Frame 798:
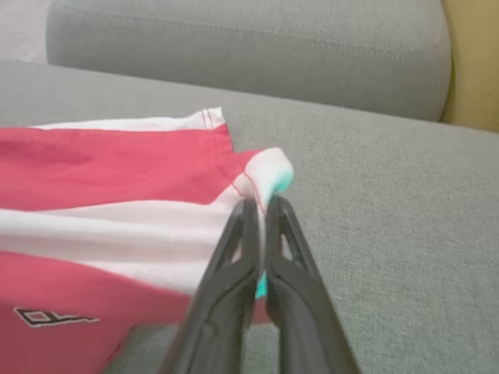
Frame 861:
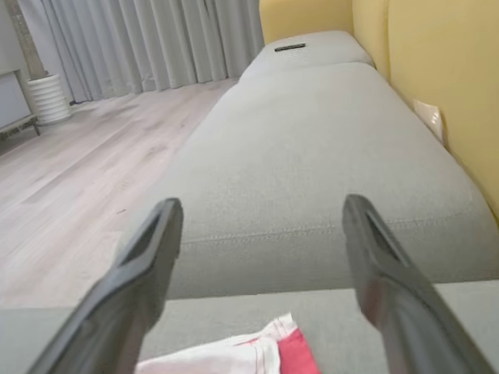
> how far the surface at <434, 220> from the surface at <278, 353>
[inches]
12.8
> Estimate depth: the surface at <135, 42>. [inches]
143.4
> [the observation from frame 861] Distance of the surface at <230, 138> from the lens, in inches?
32.4
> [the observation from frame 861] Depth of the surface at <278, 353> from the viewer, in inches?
11.0
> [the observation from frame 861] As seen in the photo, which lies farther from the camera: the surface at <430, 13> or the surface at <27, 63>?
surface at <27, 63>
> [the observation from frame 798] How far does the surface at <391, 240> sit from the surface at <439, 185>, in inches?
2.9
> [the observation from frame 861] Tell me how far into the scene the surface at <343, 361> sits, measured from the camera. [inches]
11.2
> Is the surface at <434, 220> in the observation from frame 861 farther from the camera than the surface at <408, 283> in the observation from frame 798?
yes
